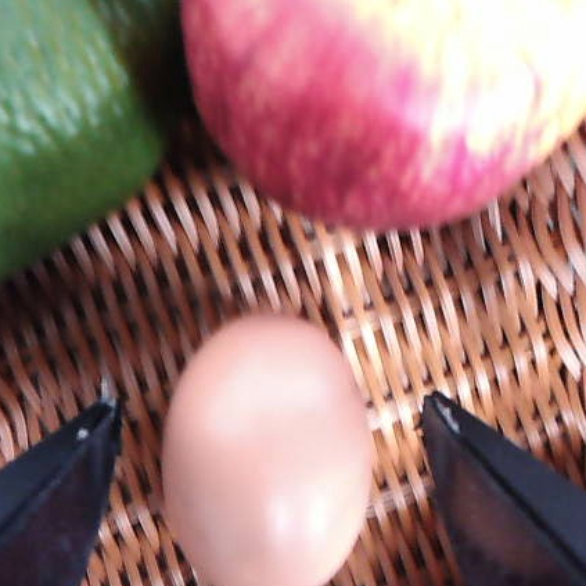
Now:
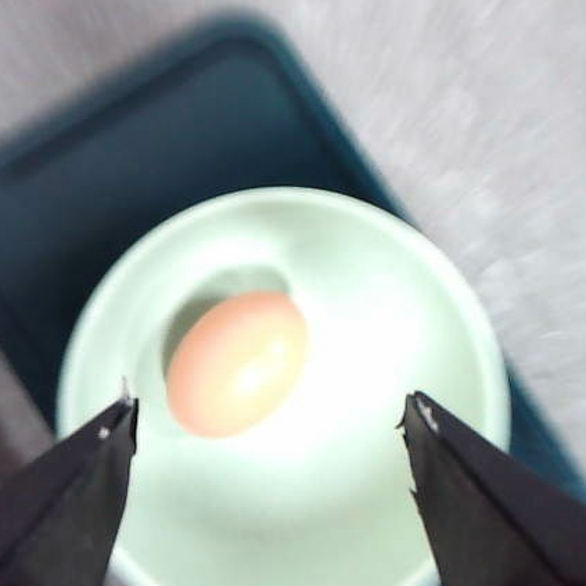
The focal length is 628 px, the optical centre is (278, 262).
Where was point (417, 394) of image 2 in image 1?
on the gripper
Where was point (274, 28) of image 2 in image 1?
out of view
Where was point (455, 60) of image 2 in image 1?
out of view
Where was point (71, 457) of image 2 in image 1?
on the gripper
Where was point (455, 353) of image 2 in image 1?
out of view
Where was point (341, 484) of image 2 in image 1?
out of view
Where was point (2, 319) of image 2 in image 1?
out of view
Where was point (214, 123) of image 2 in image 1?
out of view
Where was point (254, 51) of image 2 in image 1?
out of view
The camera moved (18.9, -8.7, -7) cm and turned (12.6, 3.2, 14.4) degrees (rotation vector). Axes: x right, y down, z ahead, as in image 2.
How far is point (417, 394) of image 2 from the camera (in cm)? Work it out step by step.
In image 1: it moves with the camera, so can't triangulate
Depth ≈ 12.9 cm
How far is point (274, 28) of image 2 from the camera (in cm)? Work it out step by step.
In image 1: out of view, so can't triangulate
Depth ≈ 26.8 cm
